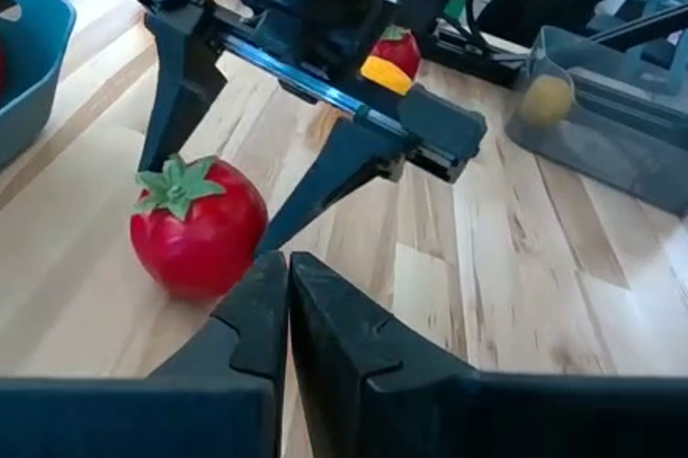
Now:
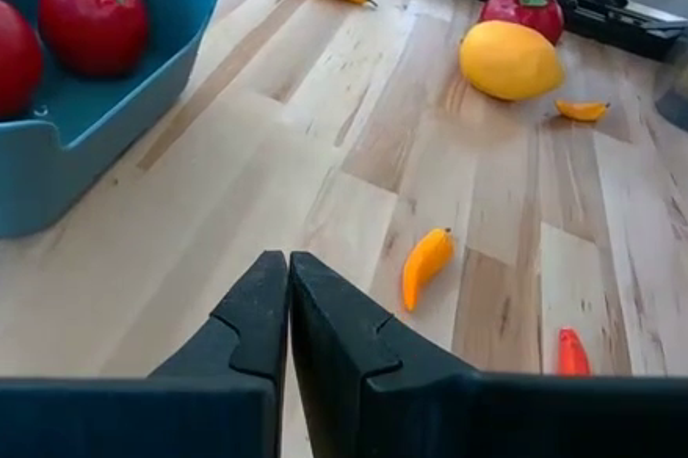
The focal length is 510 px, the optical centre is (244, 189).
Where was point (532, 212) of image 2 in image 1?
[388, 234]
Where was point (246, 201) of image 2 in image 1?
[104, 239]
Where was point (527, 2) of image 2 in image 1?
[386, 37]
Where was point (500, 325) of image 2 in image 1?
hidden
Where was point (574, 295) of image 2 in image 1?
[422, 311]
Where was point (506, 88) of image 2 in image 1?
hidden
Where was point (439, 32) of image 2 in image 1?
hidden
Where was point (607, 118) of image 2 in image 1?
hidden
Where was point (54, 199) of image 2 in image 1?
out of view
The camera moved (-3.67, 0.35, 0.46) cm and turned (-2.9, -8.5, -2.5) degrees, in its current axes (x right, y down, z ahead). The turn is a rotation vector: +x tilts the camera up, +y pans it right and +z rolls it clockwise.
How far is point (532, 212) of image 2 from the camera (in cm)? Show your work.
Same point in image 1: (388, 234)
Lens distortion: small
Without the rotation = (388, 234) rotated by (2.9, 8.5, 2.5) degrees = (472, 218)
Disparity in x = 472 - 532 = -60 px
Pixels from centre = 472 - 244 = 228 px
Depth = (focal length * move right - pixels from centre * move ahead) / disparity = (510 * (-3.67) - 228 * 0.46) / (-60) = (-1871.7 - 104.88) / (-60) = -1976.58 / (-60) = 32.9 cm
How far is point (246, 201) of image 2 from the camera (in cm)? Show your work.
Same point in image 1: (104, 239)
Lens distortion: small
Without the rotation = (104, 239) rotated by (2.9, 8.5, 2.5) degrees = (182, 208)
Disparity in x = 182 - 246 = -64 px
Pixels from centre = 182 - 244 = -62 px
Depth = (focal length * move right - pixels from centre * move ahead) / disparity = (510 * (-3.67) - (-62) * 0.46) / (-64) = (-1871.7 - (-28.52)) / (-64) = -1843.18 / (-64) = 28.8 cm
